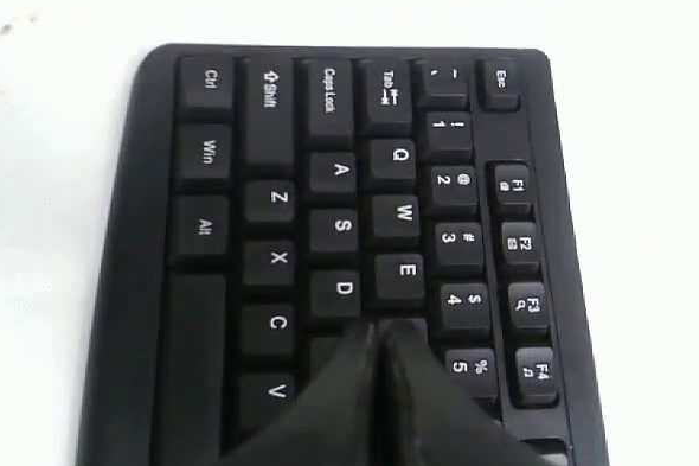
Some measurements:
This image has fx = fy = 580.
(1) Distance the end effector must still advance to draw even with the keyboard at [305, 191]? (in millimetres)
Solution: 70 mm from the fingertips.
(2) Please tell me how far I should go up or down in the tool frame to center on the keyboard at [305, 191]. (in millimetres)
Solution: Go 22 mm up.
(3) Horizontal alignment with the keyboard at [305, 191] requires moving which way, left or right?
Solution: The keyboard at [305, 191]? left.
